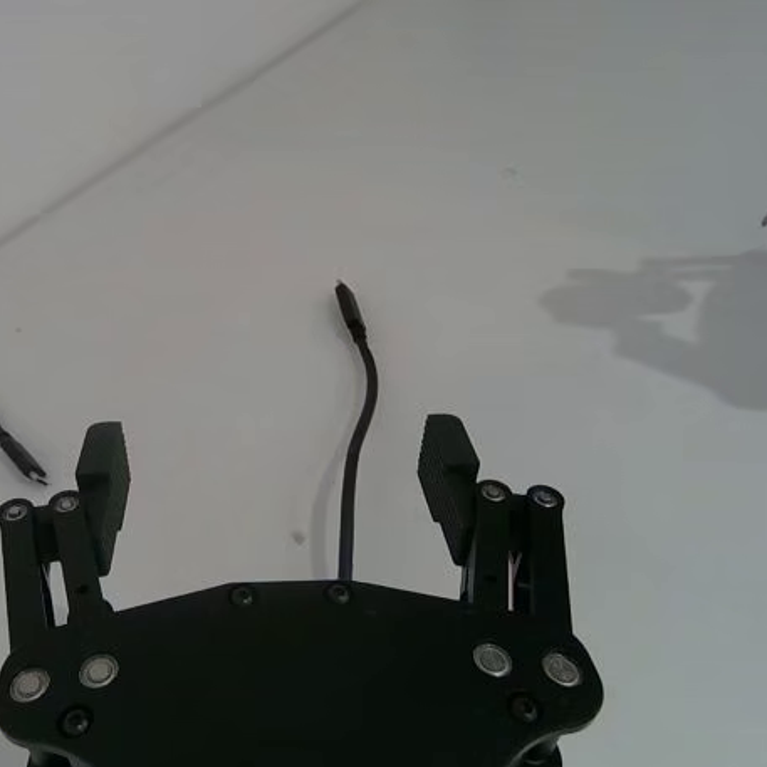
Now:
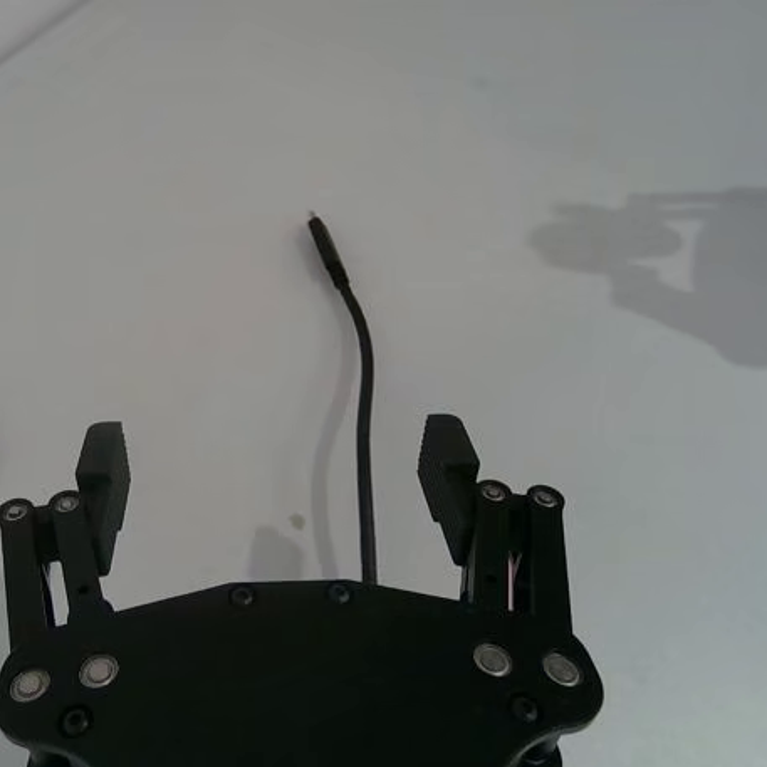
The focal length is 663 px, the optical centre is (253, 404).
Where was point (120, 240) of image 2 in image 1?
[174, 309]
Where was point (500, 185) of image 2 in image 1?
[516, 257]
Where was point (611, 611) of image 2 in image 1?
[593, 628]
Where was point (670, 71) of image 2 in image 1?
[690, 155]
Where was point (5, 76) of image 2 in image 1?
[98, 187]
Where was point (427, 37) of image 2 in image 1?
[461, 140]
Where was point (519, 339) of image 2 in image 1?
[521, 386]
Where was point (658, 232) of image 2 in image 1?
[667, 292]
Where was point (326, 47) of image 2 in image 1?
[369, 153]
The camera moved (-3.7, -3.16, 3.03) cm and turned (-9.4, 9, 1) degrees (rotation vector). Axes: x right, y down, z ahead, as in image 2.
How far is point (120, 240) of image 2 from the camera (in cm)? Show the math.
In image 1: (174, 309)
Lens distortion: small
With the camera's turn undone = (174, 309) rotated by (9.4, -9, -1) degrees = (57, 191)
Parallax in x = 57 - 120 = -63 px
Pixels from centre = 57 - 253 = -196 px
Depth = (focal length * move right - pixels from centre * move ahead) / parallax = (663 * (-3.7) - (-196) * 3.03) / (-63) = (-2453.1 - (-593.88)) / (-63) = -1859.22 / (-63) = 29.5 cm
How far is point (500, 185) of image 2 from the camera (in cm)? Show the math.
In image 1: (516, 257)
Lens distortion: small
With the camera's turn undone = (516, 257) rotated by (9.4, -9, -1) degrees = (408, 144)
Parallax in x = 408 - 500 = -92 px
Pixels from centre = 408 - 253 = 155 px
Depth = (focal length * move right - pixels from centre * move ahead) / parallax = (663 * (-3.7) - 155 * 3.03) / (-92) = (-2453.1 - 469.65) / (-92) = -2922.75 / (-92) = 31.8 cm
